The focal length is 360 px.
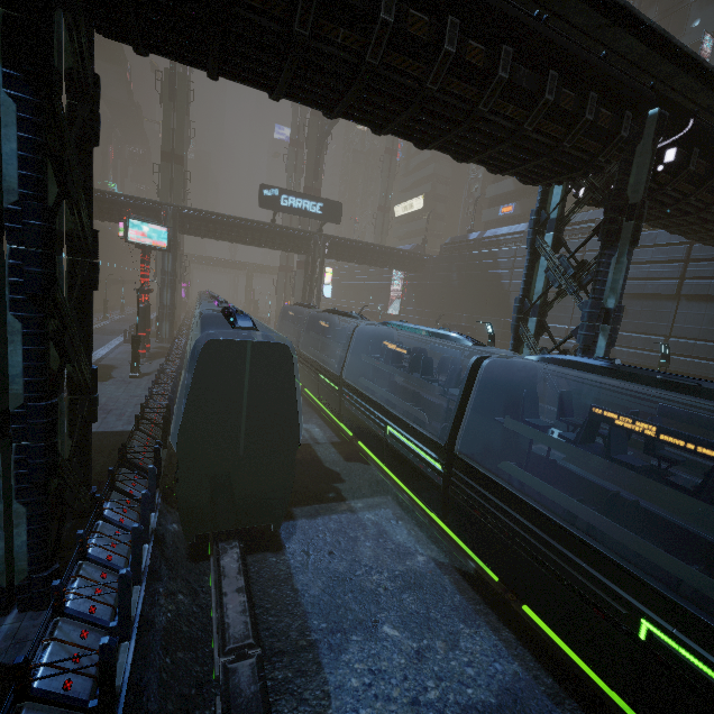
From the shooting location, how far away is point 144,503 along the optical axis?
7757mm

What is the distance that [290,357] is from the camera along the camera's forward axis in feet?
28.0

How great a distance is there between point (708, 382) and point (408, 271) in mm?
37937

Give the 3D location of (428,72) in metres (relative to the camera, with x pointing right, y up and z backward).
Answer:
(1.39, 5.56, -7.04)

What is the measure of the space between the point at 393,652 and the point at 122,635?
502cm

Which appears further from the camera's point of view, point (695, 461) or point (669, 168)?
point (669, 168)

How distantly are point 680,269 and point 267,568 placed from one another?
81.1 ft

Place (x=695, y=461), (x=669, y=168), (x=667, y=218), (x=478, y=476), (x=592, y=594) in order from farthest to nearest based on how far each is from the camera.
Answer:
(x=667, y=218), (x=669, y=168), (x=478, y=476), (x=695, y=461), (x=592, y=594)

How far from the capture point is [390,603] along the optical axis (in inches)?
336

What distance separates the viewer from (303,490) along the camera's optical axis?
13064mm

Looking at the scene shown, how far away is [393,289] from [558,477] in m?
40.2

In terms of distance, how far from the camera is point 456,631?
7.98 m

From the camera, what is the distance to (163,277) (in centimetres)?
3199

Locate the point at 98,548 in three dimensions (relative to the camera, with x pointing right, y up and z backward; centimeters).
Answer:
(-493, -364, -683)

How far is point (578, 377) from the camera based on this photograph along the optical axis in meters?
10.8

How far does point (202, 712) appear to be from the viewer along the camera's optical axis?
229 inches

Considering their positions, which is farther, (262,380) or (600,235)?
(600,235)

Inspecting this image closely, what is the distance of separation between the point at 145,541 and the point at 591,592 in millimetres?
8888

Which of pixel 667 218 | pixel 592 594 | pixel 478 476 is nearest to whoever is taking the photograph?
pixel 592 594

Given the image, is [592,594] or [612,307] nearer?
[592,594]

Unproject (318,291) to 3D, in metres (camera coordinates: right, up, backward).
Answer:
(-4.06, 6.89, -37.68)

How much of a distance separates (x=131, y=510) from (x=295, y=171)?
55.0 metres

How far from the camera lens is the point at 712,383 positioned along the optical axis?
5.78 meters
